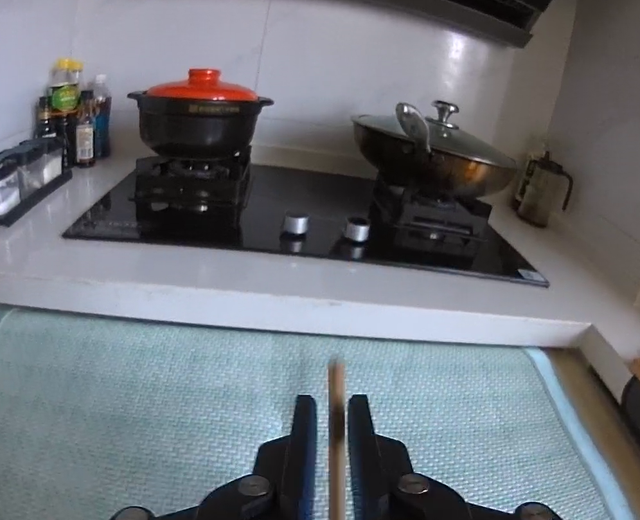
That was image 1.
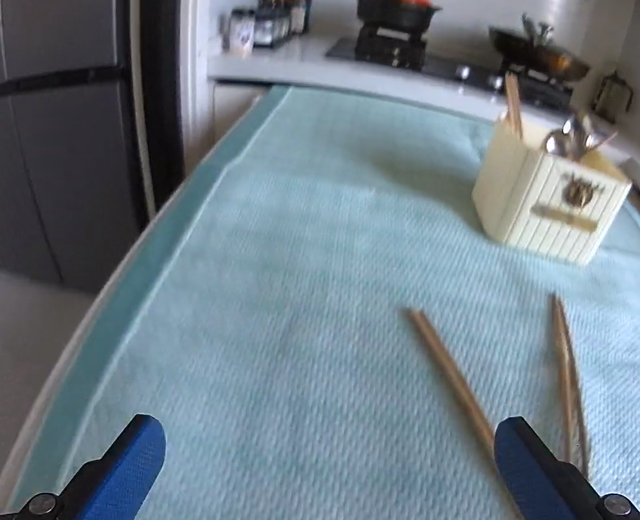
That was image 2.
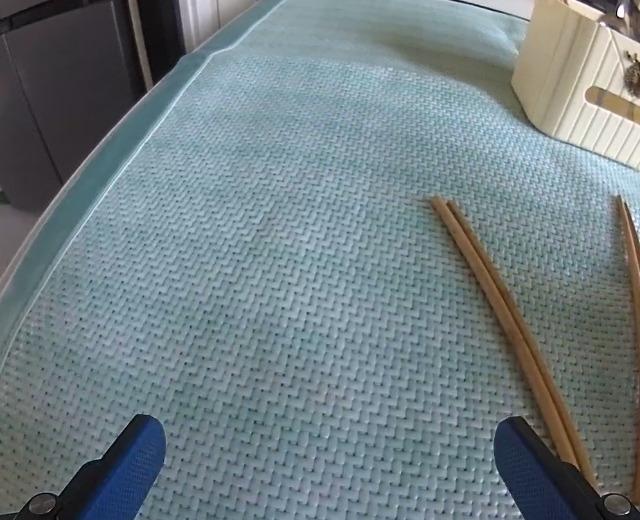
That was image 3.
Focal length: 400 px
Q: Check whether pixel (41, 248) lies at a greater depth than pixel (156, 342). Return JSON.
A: {"answer": true}
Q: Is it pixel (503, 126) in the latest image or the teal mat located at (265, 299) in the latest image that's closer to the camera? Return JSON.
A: {"answer": "teal mat located at (265, 299) in the latest image"}
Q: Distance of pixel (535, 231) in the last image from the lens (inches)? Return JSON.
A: {"answer_in": 9.2}
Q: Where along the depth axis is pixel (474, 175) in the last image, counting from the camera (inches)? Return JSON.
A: {"answer_in": 10.5}
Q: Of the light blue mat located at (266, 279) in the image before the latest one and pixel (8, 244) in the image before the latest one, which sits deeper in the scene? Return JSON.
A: {"answer": "pixel (8, 244) in the image before the latest one"}
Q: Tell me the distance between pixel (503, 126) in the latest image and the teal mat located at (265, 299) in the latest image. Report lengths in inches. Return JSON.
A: {"answer_in": 10.7}
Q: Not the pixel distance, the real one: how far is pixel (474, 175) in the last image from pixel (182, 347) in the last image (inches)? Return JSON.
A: {"answer_in": 8.8}
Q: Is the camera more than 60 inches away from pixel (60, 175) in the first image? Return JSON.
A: {"answer": false}
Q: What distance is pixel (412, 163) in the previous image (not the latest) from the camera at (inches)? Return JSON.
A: {"answer_in": 22.5}
